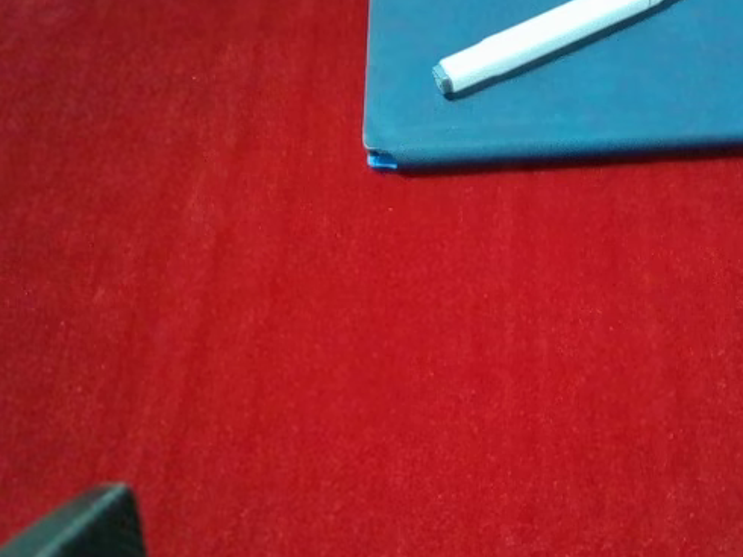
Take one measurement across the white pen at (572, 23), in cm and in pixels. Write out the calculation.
True size ≈ 1.8 cm
Edge pixels: (564, 5), (579, 39)
Size in the image = sqrt((579 - 564)^2 + (39 - 5)^2) = 37 px
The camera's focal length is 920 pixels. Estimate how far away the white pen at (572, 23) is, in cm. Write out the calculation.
Distance = focal length * true size / size in the image = 920 * 1.8 / 37 = 44.8 cm
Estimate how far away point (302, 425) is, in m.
0.38
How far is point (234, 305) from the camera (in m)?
0.41
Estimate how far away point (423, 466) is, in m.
0.37
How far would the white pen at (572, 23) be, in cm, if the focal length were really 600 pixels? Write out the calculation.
Distance = focal length * true size / size in the image = 600 * 1.8 / 37 = 29.2 cm
